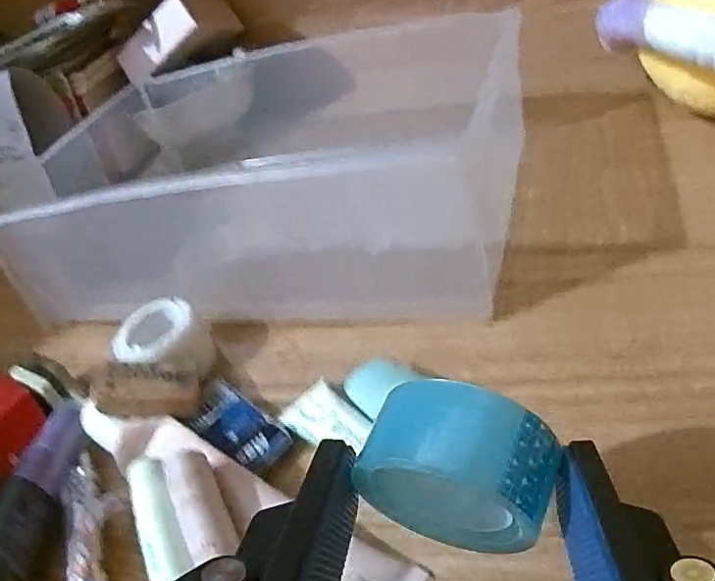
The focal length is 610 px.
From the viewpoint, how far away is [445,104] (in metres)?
0.325

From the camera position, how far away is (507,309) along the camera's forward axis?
0.729 feet

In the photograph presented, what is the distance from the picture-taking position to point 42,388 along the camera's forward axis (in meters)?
0.233

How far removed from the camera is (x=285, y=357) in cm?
23.8

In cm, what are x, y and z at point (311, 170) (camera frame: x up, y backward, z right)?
(3.9, -19.4, -1.5)

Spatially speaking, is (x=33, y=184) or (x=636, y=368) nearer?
(x=636, y=368)

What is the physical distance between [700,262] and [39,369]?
285 mm

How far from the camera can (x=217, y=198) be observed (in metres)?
0.214

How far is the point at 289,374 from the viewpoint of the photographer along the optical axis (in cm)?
23.1

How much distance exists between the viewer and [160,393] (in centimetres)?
20.9

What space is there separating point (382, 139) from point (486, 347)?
0.182 meters

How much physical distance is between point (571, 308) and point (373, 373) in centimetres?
7.7

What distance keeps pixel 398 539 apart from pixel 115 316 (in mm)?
195

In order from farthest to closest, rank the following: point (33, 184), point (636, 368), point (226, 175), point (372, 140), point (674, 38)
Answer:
point (372, 140) → point (33, 184) → point (674, 38) → point (226, 175) → point (636, 368)

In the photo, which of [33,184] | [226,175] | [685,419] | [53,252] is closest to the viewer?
[685,419]

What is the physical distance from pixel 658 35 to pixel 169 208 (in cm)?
22.3

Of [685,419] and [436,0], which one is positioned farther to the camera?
[436,0]

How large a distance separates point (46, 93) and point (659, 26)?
395 mm

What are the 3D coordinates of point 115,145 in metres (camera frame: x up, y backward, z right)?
(0.092, -0.359, -0.157)

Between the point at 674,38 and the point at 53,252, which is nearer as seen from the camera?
the point at 674,38

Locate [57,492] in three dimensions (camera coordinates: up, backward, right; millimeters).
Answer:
(-72, -198, -114)

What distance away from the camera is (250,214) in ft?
0.705

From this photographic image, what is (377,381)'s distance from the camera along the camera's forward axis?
19.8 cm
